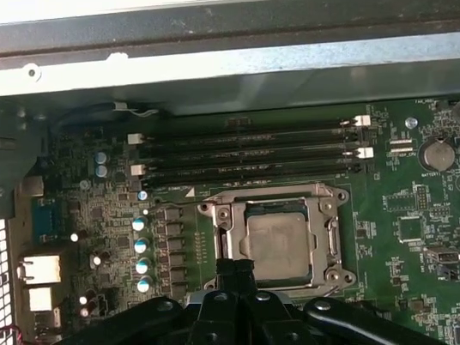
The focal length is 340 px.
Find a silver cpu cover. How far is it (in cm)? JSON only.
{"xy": [283, 228], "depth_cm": 22.4}
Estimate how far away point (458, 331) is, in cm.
22.8
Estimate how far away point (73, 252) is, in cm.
22.8
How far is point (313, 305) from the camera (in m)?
0.106
